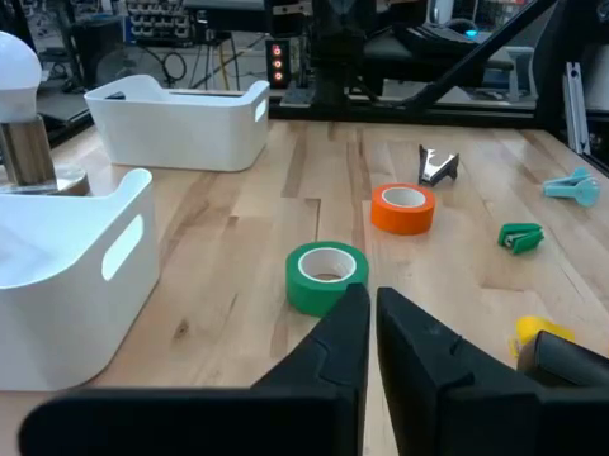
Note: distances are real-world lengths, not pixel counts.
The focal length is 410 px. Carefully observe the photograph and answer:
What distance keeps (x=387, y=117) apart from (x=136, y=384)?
573 mm

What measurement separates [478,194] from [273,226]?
0.239 m

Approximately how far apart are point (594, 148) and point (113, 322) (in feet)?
2.468

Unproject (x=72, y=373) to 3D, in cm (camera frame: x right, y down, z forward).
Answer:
(-12.7, 8.0, 23.4)

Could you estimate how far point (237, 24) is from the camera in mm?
1044

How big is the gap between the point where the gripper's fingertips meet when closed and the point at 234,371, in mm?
166

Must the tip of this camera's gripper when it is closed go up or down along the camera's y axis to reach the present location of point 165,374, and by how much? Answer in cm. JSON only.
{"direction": "down", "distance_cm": 6.7}

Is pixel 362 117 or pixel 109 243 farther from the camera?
pixel 362 117

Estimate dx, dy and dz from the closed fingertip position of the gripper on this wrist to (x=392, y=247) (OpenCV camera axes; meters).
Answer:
(0.061, -0.003, 0.256)

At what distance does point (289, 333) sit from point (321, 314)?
2.6 centimetres

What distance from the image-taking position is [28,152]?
0.414m

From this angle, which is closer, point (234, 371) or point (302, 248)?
point (234, 371)

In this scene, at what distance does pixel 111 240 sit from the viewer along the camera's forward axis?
24.0cm

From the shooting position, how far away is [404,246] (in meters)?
0.366

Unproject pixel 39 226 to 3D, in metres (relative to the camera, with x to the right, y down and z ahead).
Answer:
(-0.200, -0.001, 0.325)

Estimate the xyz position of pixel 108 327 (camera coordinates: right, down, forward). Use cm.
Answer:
(-11.4, 5.8, 24.7)

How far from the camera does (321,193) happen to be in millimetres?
457

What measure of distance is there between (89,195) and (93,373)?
0.266 meters

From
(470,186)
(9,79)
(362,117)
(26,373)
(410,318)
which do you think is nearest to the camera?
(410,318)

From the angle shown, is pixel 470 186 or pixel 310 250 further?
pixel 470 186

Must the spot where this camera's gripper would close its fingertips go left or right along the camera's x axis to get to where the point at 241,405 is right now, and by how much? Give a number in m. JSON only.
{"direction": "left", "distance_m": 0.024}

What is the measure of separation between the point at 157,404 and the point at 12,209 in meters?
0.351

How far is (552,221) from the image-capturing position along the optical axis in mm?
405

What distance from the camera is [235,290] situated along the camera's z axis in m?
0.315

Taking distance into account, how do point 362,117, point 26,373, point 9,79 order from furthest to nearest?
point 362,117, point 9,79, point 26,373

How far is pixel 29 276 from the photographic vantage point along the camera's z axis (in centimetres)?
32.6

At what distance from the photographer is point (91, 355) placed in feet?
0.779
